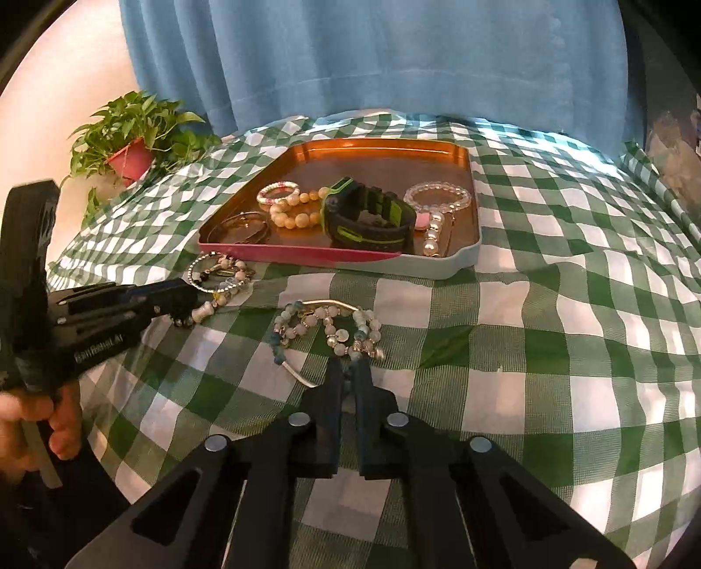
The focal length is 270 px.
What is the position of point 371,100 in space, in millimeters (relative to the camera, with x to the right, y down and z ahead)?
(47, -425, 466)

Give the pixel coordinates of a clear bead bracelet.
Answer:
[437,194]

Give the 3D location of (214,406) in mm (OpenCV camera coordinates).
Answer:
(-75, 60, 127)

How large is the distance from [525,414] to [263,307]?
0.163 meters

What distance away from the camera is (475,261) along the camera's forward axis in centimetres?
16.3

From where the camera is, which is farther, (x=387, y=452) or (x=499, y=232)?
(x=499, y=232)

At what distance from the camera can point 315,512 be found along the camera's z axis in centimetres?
8.7

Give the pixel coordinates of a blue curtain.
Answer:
(372, 56)

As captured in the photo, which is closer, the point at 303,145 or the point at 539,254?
the point at 539,254

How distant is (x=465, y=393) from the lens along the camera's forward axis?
112 millimetres

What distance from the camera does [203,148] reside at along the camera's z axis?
53.5 cm

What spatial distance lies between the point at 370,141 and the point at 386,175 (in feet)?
0.323

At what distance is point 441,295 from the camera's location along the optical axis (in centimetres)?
14.6

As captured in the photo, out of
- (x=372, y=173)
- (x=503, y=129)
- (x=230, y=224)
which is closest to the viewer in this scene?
(x=230, y=224)

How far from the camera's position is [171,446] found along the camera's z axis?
0.365 ft

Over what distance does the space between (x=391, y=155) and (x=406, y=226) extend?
21.6cm

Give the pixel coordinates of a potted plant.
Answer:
[131,139]

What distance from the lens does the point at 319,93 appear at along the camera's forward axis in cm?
43.8

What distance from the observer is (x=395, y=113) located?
45.2 cm

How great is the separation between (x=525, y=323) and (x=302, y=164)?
34.6 centimetres
